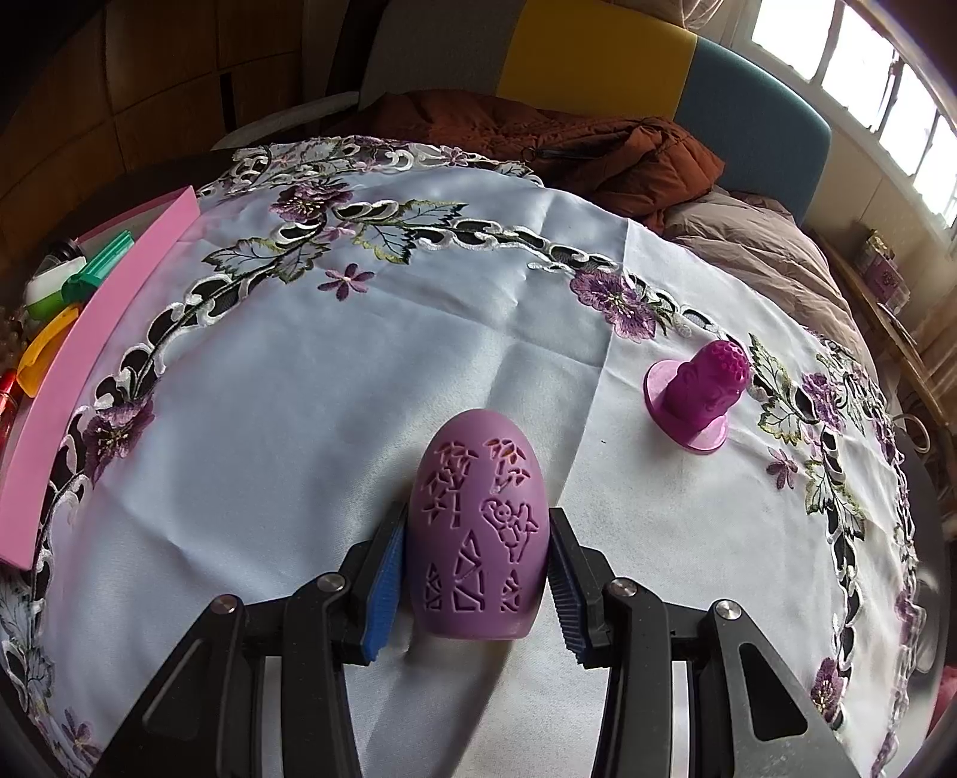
Query: I'm wondering whether the purple egg-shaped shell is less wide than 0.09 meters.
Result: yes
Query: Which is more close to camera, the floral white cloth or the purple egg-shaped shell? Reply in plain English.
Result: Weighing the floral white cloth against the purple egg-shaped shell for camera distance, the nearer is the purple egg-shaped shell.
